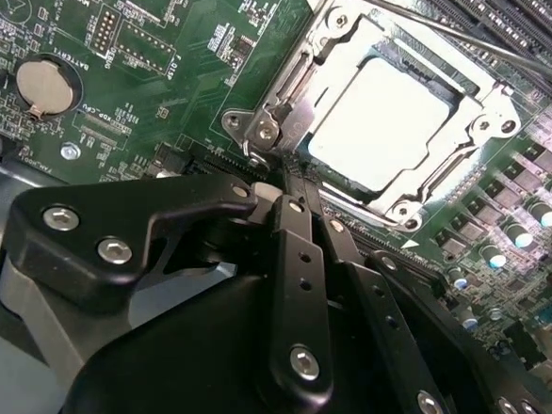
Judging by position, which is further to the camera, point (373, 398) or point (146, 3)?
point (146, 3)

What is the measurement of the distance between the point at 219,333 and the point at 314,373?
0.061ft

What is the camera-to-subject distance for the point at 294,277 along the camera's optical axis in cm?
8.2

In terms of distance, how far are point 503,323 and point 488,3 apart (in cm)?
17.1

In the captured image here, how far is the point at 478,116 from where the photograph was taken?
14.1 centimetres

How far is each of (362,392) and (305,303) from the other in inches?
0.76

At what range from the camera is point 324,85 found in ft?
0.44

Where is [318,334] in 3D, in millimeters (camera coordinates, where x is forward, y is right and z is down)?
(70, 8, 24)

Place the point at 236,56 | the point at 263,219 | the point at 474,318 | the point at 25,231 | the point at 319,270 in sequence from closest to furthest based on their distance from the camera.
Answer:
1. the point at 25,231
2. the point at 319,270
3. the point at 263,219
4. the point at 236,56
5. the point at 474,318

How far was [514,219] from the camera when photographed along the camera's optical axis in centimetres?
17.4

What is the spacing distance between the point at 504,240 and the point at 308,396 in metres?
0.16

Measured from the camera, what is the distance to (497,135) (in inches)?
5.89

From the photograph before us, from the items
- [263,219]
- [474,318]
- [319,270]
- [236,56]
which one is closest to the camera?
[319,270]

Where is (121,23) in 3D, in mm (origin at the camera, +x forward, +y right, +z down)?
(127, -53, -64)

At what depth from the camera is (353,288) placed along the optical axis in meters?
0.09

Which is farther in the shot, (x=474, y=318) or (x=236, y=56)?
(x=474, y=318)

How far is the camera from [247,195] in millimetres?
111

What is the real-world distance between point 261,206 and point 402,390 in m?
0.07

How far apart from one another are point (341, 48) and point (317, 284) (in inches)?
3.30

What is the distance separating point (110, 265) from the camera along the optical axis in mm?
66

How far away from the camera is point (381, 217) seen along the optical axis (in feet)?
0.56

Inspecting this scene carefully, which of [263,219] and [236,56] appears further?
[236,56]

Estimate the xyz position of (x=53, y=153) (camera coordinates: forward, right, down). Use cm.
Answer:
(15.3, -9.3, -2.2)
